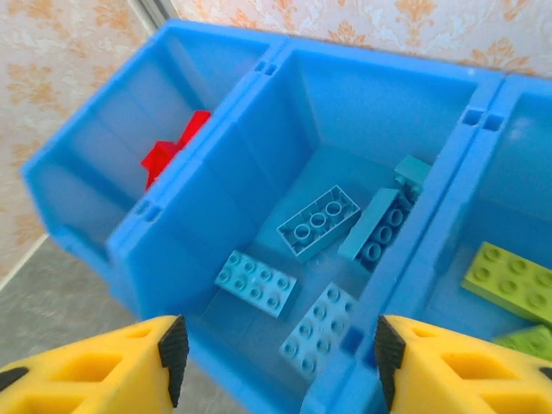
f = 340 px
### If the light blue brick at pixel 255,282 were mistakenly moved to exactly where the yellow-green lego at pixel 516,284 is, would it shift to the left or right?
right

### When the yellow-green lego at pixel 516,284 is spotted before the light blue brick at pixel 255,282 during a straight side-to-side glance across the photo, toward which side, left or right, is the glance moving?
left

### Scanning the photo from top to bottom, which of the blue lego at pixel 326,219 or the yellow-green lego at pixel 516,284 would you reach last?
the yellow-green lego

